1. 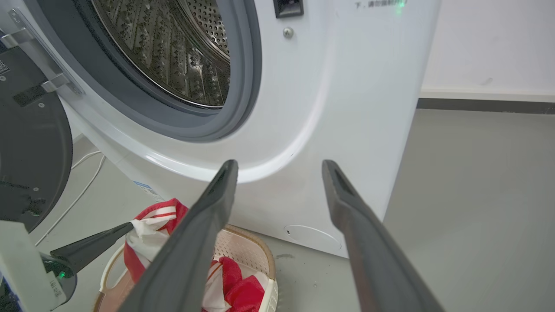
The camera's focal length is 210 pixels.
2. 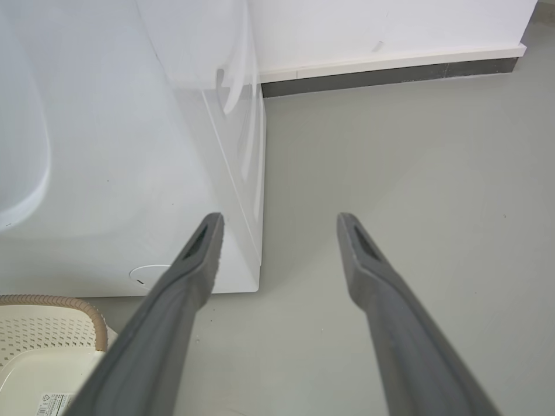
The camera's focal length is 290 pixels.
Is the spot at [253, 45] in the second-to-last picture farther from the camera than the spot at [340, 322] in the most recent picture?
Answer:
No
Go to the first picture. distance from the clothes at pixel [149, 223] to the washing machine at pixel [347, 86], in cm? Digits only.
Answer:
29.4
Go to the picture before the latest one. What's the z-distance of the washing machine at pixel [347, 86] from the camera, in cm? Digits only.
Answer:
17.3
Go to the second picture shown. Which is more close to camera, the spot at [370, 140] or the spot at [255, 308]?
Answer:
spot at [255, 308]
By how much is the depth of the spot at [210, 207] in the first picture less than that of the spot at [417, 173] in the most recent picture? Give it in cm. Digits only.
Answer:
50.9
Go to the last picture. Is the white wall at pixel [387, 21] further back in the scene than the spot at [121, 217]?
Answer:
Yes
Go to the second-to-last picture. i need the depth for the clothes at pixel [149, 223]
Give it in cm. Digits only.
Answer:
28.3
